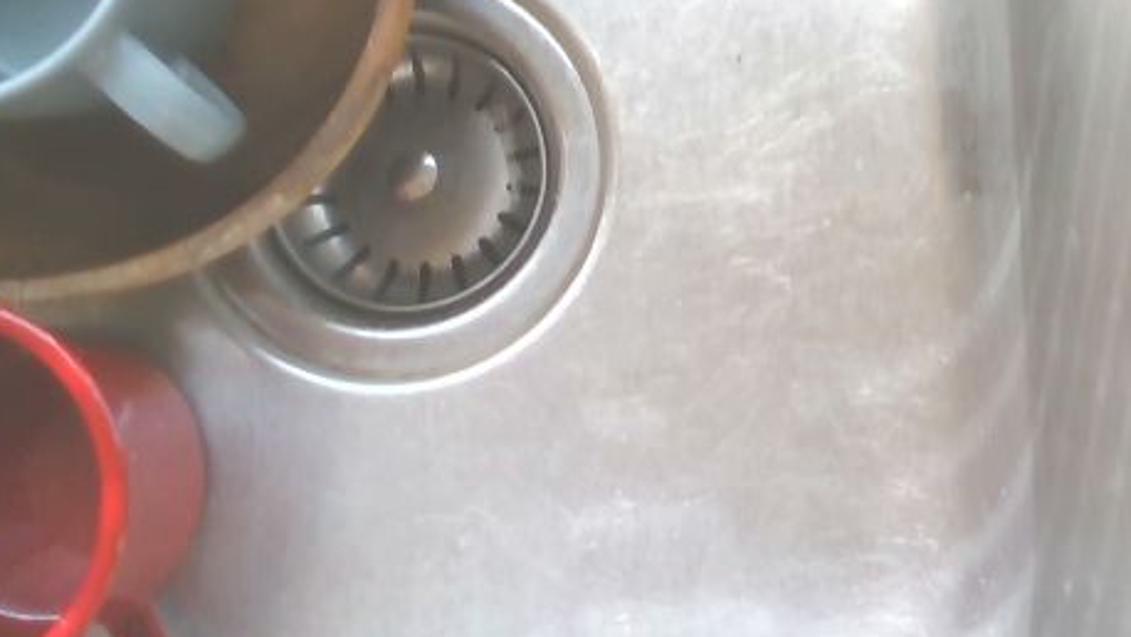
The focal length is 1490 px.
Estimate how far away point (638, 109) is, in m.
0.420
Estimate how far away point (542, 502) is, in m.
0.414
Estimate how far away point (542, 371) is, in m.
0.416
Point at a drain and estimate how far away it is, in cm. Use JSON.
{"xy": [428, 216], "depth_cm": 42.1}
